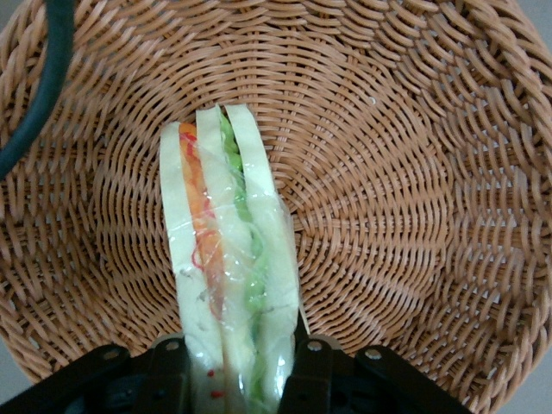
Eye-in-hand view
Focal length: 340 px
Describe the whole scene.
A sandwich in clear wrapping, with white bread and orange and green fillings, is in a round woven wicker basket. Black gripper jaws are at the bottom of the view, on either side of the sandwich's lower end. A dark green curved piece, possibly a handle, shows at the upper left.

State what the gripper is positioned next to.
The gripper's jaws are at the lower end of a wrapped sandwich.

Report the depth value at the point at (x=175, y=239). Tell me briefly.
Roughly 5 inches.

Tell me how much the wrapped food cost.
I can't tell its price from the photo.

